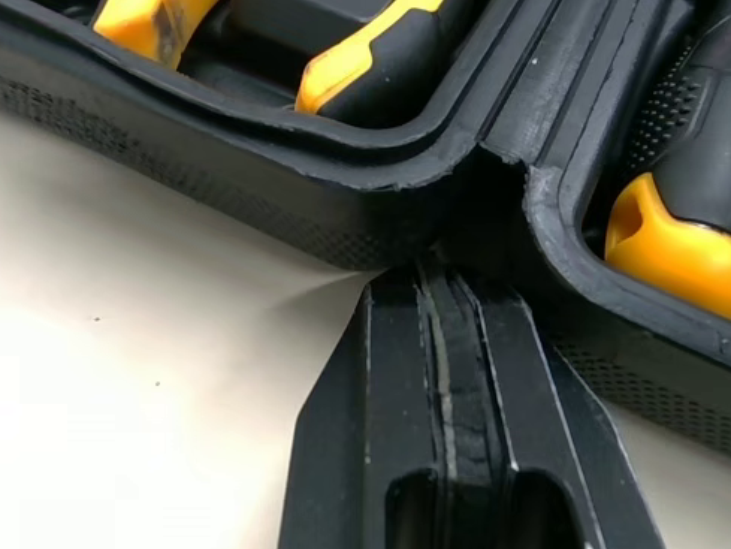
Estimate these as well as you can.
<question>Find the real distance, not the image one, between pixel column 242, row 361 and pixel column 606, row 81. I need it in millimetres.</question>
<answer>70</answer>
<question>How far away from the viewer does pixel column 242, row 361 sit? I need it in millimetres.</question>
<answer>97</answer>
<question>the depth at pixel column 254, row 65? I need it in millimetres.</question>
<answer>112</answer>
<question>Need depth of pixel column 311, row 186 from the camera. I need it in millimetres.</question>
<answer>72</answer>
